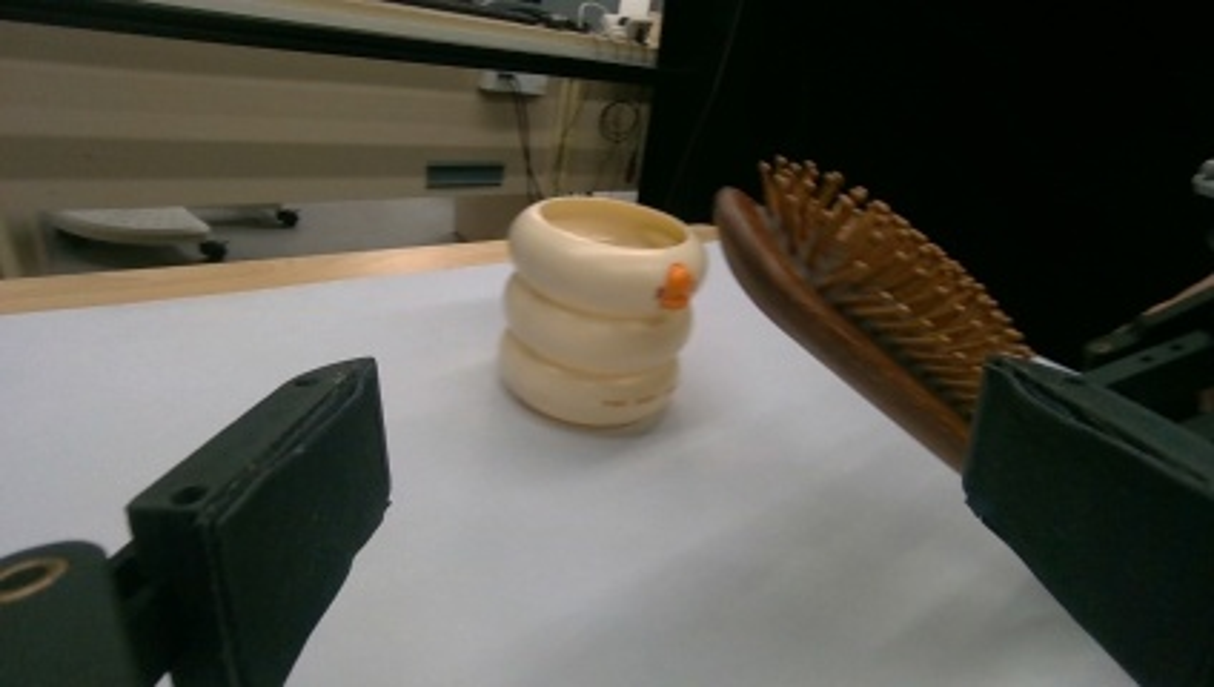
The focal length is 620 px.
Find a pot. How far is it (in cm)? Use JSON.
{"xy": [602, 313], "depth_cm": 29.1}
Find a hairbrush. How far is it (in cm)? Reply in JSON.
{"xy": [863, 301], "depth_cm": 18.6}
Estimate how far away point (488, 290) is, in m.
0.454
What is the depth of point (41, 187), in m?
1.117
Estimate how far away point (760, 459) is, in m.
0.328
